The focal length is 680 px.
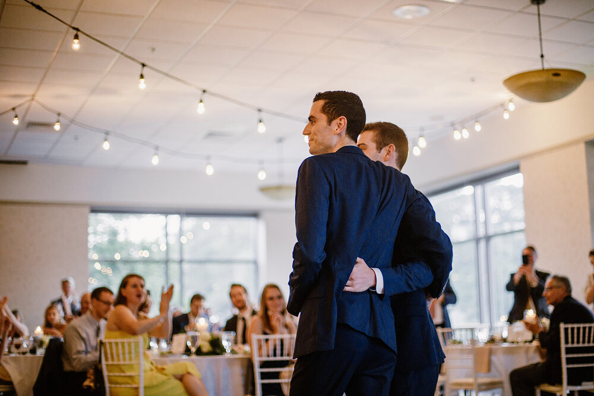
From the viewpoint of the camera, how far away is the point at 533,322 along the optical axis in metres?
5.85

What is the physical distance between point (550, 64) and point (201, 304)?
15.2ft

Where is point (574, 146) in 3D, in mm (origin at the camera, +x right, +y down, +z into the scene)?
(3310, -617, 8156)

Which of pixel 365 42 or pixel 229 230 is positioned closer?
pixel 365 42

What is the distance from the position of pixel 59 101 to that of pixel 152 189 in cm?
421

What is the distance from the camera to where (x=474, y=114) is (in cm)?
911

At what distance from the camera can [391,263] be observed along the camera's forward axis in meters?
1.95

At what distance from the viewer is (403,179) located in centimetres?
195

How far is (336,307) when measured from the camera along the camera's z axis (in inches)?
67.4

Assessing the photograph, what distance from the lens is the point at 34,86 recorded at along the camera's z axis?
7.46 m

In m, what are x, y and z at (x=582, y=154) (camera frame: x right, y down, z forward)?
(3.35, -0.51, 8.01)

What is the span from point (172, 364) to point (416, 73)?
413 cm

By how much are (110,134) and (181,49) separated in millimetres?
3504

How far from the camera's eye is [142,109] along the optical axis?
843 cm

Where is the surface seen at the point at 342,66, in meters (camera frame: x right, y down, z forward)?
(0.47, -1.37, 7.07)

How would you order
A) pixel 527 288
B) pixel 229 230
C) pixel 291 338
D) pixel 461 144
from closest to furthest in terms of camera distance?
1. pixel 291 338
2. pixel 527 288
3. pixel 461 144
4. pixel 229 230

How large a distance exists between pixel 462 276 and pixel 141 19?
721cm

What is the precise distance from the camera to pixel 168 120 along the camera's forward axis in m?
8.95

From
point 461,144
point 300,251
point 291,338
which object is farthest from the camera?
point 461,144

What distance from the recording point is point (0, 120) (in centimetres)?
871

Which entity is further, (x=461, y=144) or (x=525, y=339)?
(x=461, y=144)

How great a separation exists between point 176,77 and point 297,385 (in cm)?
591

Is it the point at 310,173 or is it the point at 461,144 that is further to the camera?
the point at 461,144
